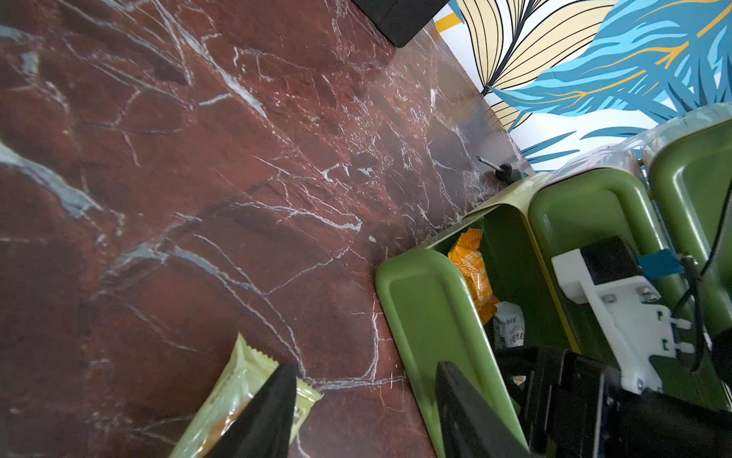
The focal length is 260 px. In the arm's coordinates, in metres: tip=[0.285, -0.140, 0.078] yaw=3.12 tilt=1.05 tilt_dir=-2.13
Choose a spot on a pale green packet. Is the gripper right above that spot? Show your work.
Pale green packet: pixel (250, 368)
Where the gripper would land: (283, 361)
Gap right in the image ≈ -0.024 m
Gap up in the image ≈ 0.000 m
Image right, in the arm's axes = (cos(yaw), sin(yaw)) = (cos(3.12), sin(3.12)) = (-1.000, 0.022)
Image up, in the arm's axes = (-sin(yaw), cos(yaw)) = (-0.022, -1.000)
Move = gap right × image right + gap up × image up = -0.024 × (-1.000, 0.022) + 0.000 × (-0.022, -1.000) = (0.024, -0.001) m
New position = tip + move = (0.285, -0.140) + (0.024, -0.001) = (0.309, -0.141) m
Length of the move = √(0.024² + (-0.001)²) = 0.024 m
Lined up (within 0.02 m)? 0.024 ≥ 0.02, so no
